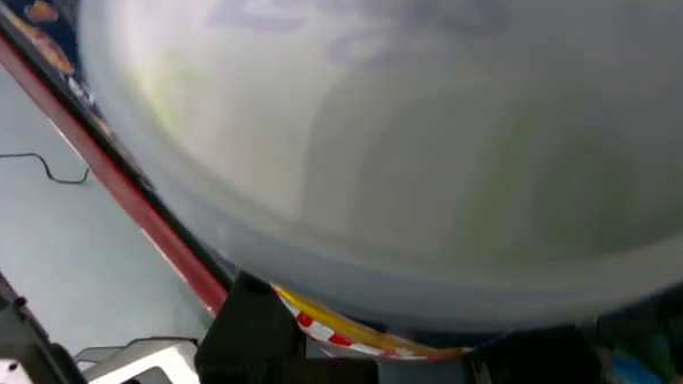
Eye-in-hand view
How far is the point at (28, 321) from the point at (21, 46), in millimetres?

It comes to 311 millimetres.

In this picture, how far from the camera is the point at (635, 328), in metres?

I'd estimate 0.233 metres.

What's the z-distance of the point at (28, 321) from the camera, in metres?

Depth: 0.420 metres.

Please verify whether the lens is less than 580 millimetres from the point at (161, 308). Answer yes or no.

No

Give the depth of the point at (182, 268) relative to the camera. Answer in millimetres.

The camera is 339 millimetres from the point at (182, 268).

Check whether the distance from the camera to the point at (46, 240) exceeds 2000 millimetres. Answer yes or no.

No

